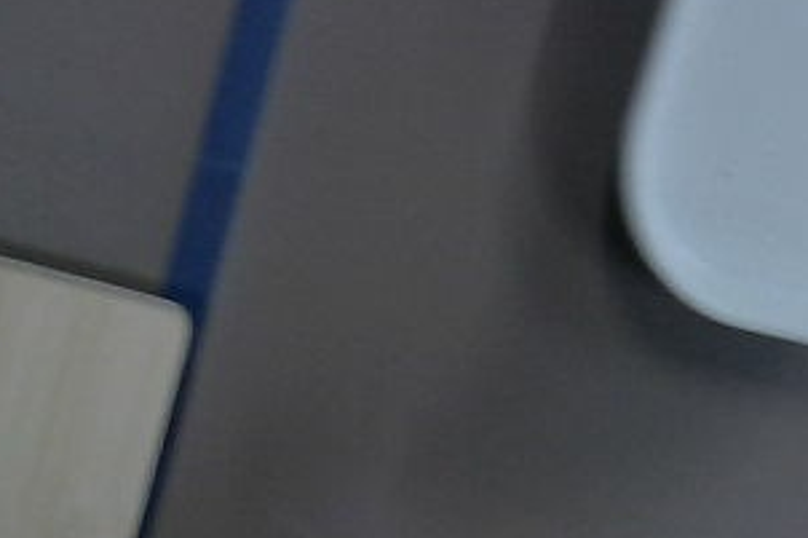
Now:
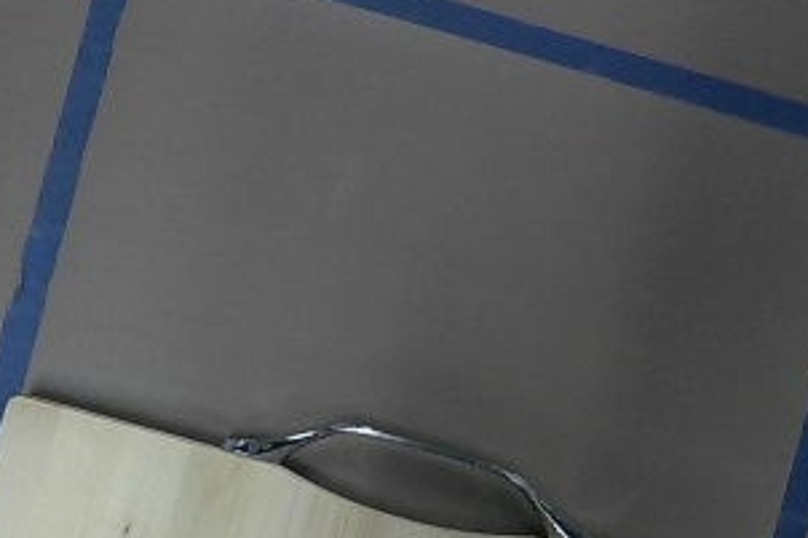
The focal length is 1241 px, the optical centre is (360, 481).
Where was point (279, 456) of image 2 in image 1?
out of view
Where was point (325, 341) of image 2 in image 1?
out of view
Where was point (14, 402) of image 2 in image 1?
out of view
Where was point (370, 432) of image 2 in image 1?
out of view
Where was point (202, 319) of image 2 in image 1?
out of view
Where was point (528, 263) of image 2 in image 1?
out of view
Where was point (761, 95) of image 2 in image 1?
out of view
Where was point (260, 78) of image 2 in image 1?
out of view
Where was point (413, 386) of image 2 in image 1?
out of view
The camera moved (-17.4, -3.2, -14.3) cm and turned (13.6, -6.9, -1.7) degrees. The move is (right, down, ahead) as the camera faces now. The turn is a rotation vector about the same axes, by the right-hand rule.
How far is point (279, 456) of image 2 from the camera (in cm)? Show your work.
In image 1: out of view, so can't triangulate
Depth: about 37.5 cm
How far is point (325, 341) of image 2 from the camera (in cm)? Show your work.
In image 1: out of view, so can't triangulate
Depth: about 37.6 cm
